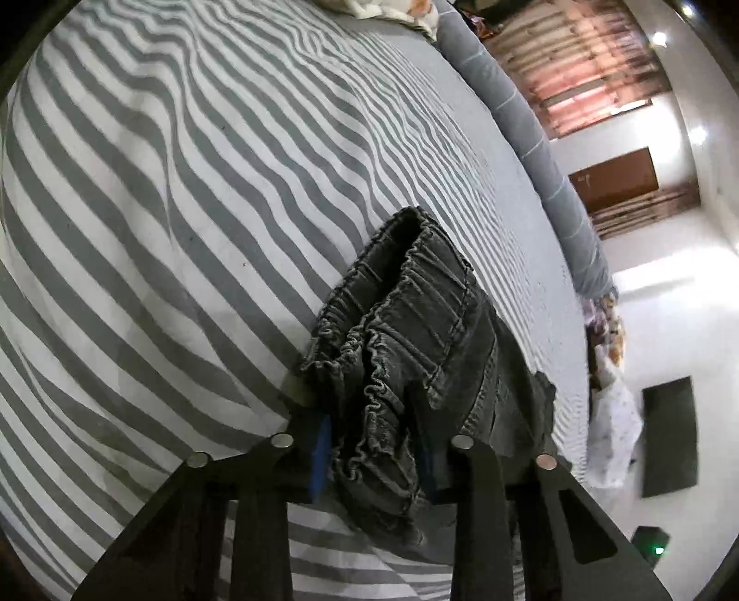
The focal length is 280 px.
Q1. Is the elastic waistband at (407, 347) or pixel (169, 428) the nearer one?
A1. pixel (169, 428)

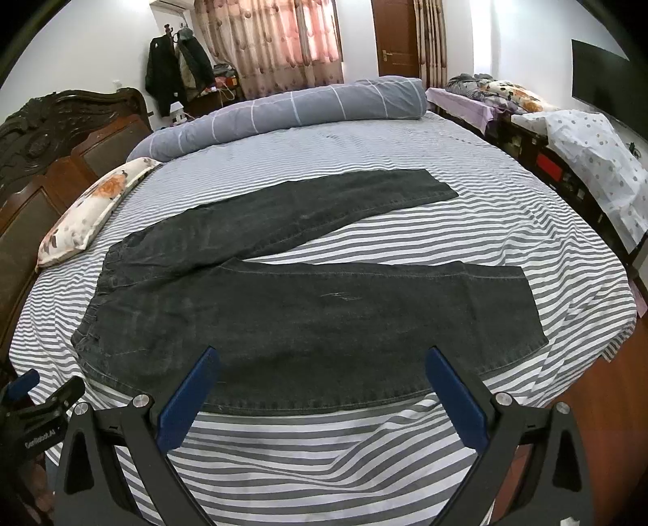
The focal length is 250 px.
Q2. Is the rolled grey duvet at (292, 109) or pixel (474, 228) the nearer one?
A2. pixel (474, 228)

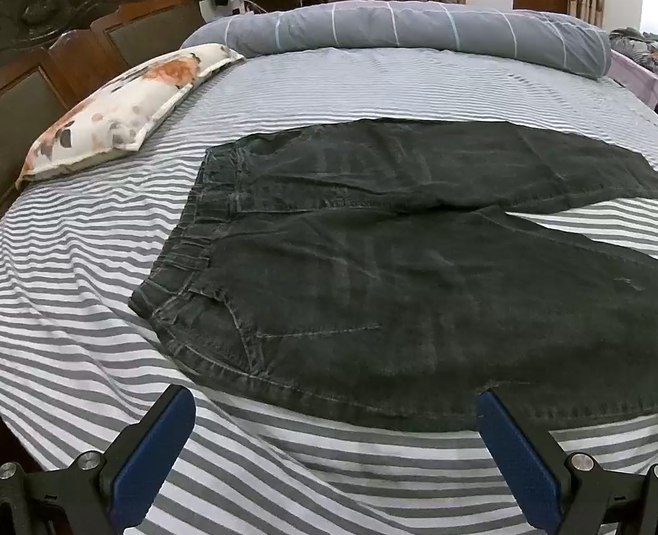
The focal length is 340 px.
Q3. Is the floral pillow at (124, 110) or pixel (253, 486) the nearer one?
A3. pixel (253, 486)

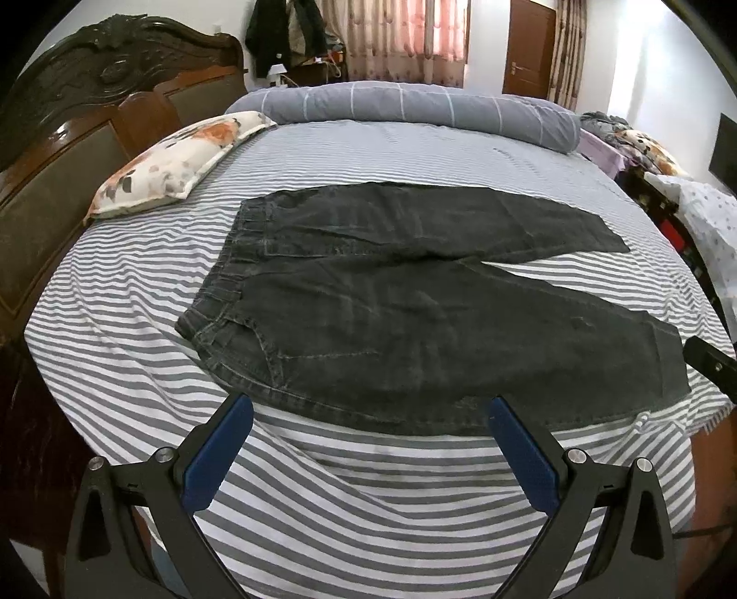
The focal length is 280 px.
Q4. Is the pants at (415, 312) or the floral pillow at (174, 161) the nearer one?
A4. the pants

